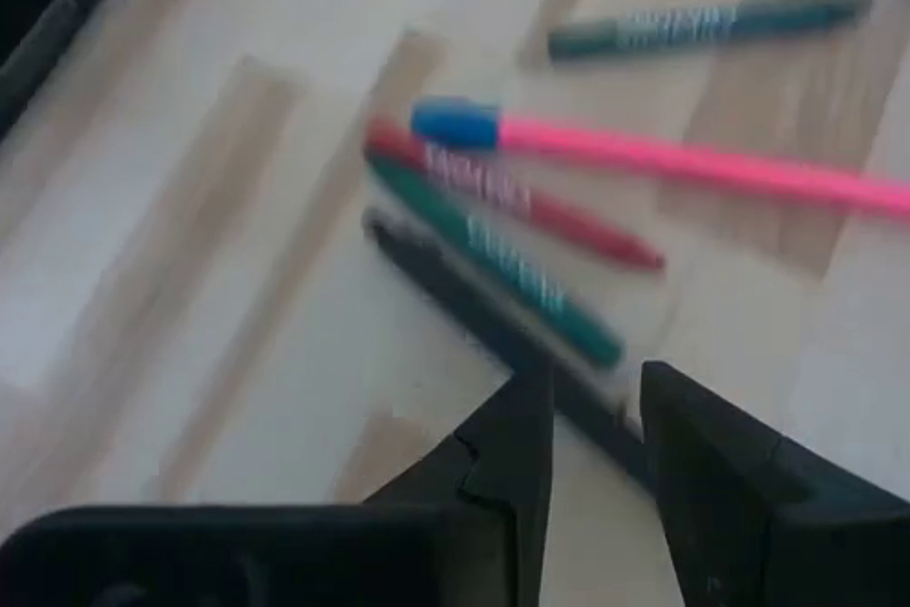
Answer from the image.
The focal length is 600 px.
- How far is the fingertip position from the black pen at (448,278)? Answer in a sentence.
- The distance separating the black pen at (448,278) from the fingertips is 0.059 meters.
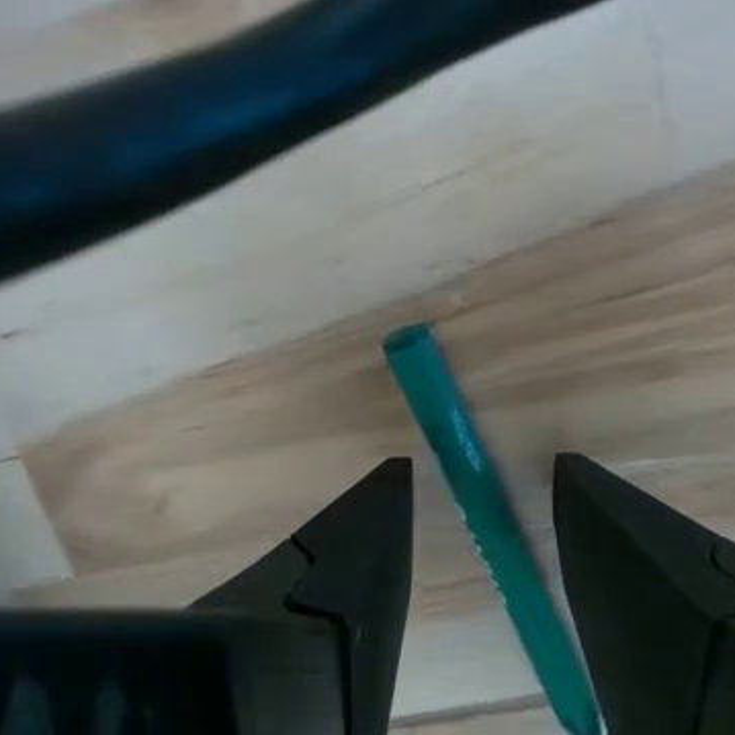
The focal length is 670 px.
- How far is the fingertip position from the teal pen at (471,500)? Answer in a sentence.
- The distance separating the teal pen at (471,500) from the fingertips is 0.009 meters.
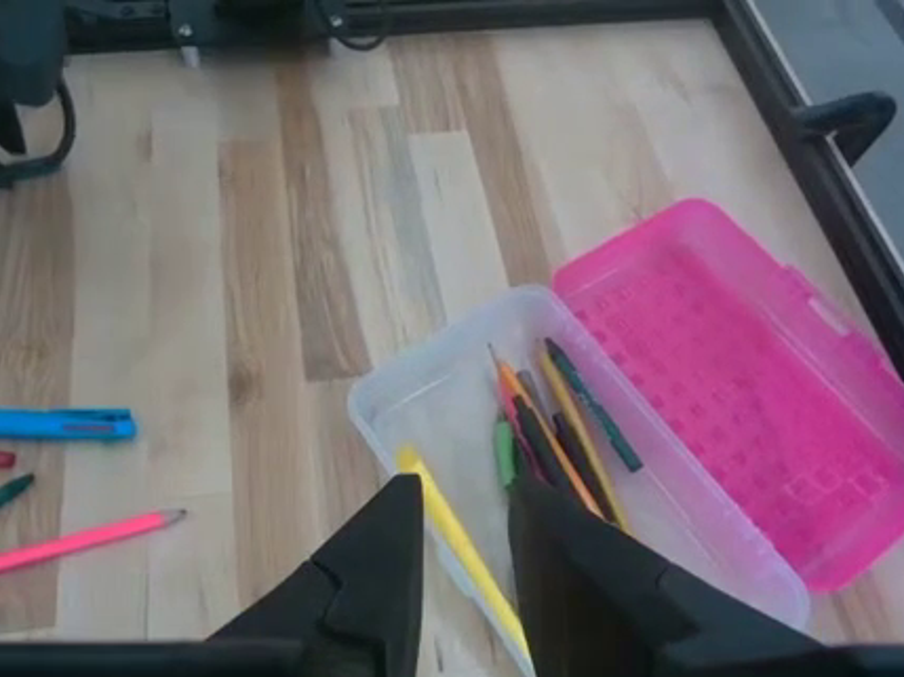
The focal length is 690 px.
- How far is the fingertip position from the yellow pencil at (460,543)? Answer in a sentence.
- The distance separating the yellow pencil at (460,543) from the fingertips is 0.240 meters.
